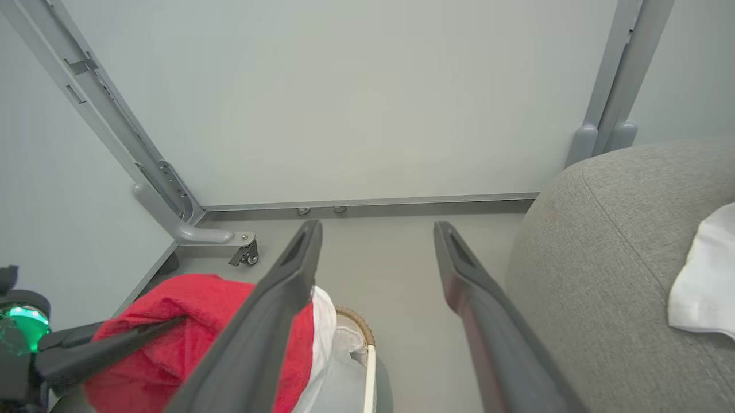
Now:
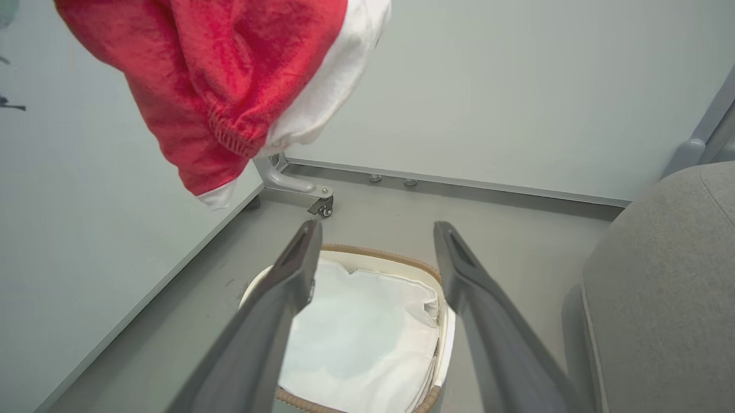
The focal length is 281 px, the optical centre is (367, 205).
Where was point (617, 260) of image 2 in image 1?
[525, 270]
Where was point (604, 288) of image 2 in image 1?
[521, 300]
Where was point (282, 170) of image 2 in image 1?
[197, 222]
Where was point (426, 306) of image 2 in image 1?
[353, 354]
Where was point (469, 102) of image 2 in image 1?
[371, 124]
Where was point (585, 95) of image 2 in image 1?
[476, 101]
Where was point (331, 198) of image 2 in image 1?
[253, 244]
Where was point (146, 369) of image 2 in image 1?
out of view
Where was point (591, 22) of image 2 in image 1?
[463, 31]
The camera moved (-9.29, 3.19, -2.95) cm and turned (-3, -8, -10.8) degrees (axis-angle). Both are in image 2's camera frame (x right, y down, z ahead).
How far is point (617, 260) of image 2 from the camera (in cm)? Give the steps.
In image 1: (525, 270)
Lens distortion: too large to triangulate
Depth ≈ 33.8 cm
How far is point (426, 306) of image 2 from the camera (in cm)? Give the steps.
In image 1: (353, 354)
Lens distortion: small
Corrected for the turn = (353, 354) rotated by (3, 8, 10.8) degrees = (366, 334)
Parallax in x = 366 − 426 = -60 px
Pixels from centre = 366 − 367 = -1 px
Depth = (focal length × move right − pixels from centre × move ahead) ÷ parallax = (281 × (-9.29) − (-1) × (-2.95)) ÷ (-60) = (-2610.49 − 2.95) ÷ (-60) = -2613.44 ÷ (-60) = 43.6 cm
